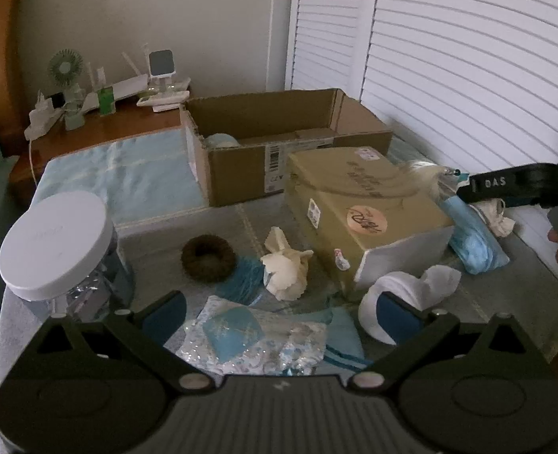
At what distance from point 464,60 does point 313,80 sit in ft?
1.764

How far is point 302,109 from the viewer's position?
39.9cm

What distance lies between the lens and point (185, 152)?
1.220ft

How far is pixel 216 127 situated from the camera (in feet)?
1.205

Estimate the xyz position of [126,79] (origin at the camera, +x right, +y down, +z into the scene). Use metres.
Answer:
(-0.485, -0.465, 0.760)

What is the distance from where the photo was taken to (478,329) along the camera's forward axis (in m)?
0.076

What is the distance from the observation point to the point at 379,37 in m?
0.449

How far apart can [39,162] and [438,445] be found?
2.358 feet

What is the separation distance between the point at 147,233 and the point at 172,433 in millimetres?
248

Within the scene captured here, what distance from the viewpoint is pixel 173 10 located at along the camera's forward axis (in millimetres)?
681

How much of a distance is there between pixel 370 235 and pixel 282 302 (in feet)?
0.271

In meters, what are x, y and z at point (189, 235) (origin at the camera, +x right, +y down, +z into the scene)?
(-0.083, 0.008, 0.266)

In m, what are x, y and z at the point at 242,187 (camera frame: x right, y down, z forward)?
(-0.037, -0.039, 0.289)

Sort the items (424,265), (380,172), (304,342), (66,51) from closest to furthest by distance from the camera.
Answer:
1. (304,342)
2. (424,265)
3. (380,172)
4. (66,51)

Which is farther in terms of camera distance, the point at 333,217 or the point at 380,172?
the point at 380,172

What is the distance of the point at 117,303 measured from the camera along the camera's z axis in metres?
0.193

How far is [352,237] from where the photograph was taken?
191 mm

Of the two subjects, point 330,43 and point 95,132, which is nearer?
point 95,132

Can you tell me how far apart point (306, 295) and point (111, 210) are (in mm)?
224

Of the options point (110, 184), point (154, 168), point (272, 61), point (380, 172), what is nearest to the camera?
point (380, 172)

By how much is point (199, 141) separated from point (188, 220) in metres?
0.077

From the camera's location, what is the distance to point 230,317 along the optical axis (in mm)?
158

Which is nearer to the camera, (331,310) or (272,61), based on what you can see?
(331,310)
